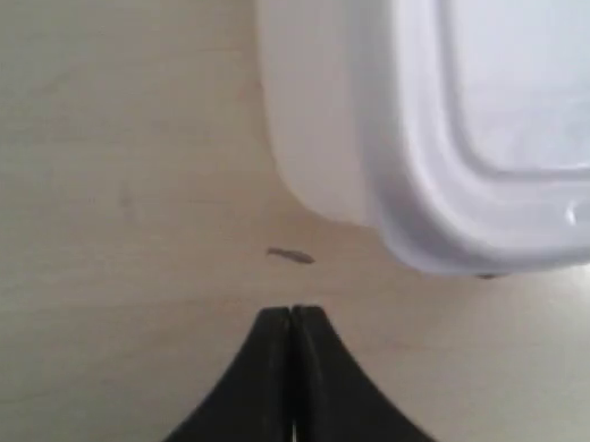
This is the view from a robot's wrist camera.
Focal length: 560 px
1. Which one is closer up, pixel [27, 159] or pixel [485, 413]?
Pixel [27, 159]
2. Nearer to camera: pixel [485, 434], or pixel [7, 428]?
Pixel [7, 428]
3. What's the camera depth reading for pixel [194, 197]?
About 136mm
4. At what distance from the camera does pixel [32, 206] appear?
About 121mm
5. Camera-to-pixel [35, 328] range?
About 123mm
